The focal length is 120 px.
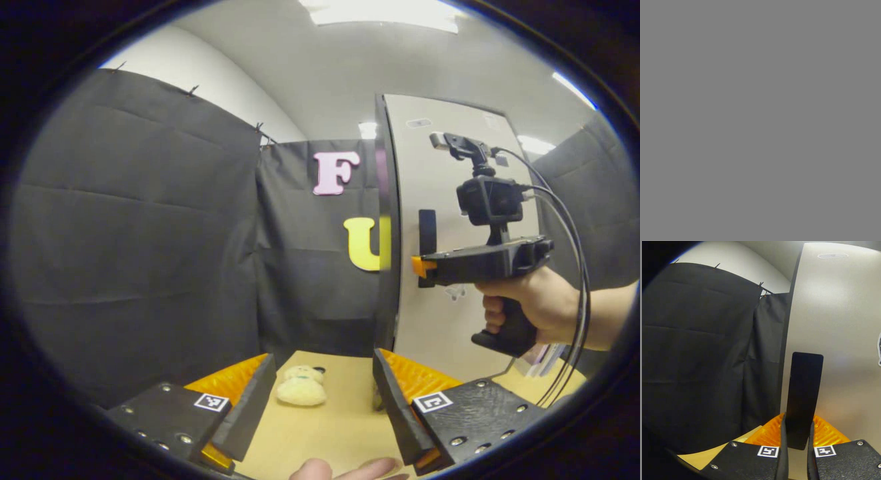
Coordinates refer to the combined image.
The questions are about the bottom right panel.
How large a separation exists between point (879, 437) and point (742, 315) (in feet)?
3.153

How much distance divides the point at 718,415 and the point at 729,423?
0.308ft

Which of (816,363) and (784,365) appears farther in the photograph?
(784,365)

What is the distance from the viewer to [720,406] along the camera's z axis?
69.3 cm

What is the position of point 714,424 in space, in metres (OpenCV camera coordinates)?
(-0.349, 0.464, 0.642)

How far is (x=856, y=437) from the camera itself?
9.3 cm

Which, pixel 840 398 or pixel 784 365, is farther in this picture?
pixel 784 365

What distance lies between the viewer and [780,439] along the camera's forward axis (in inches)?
3.23

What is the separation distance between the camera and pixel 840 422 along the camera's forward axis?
111 millimetres

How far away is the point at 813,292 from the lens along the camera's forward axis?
0.141 meters

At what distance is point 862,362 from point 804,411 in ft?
0.309

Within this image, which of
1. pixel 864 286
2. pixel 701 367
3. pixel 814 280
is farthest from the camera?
pixel 701 367

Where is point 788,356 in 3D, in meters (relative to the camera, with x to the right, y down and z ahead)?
(0.036, -0.006, 0.157)

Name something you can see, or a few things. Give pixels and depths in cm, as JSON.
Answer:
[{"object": "black vertical handle", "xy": [803, 392], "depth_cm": 11.2}, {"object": "grey cabinet door", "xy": [862, 318], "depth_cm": 10.0}]

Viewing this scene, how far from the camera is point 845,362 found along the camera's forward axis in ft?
0.378

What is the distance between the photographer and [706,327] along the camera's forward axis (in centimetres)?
66.1

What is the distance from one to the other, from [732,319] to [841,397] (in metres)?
0.825

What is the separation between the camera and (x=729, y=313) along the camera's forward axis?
0.765 metres
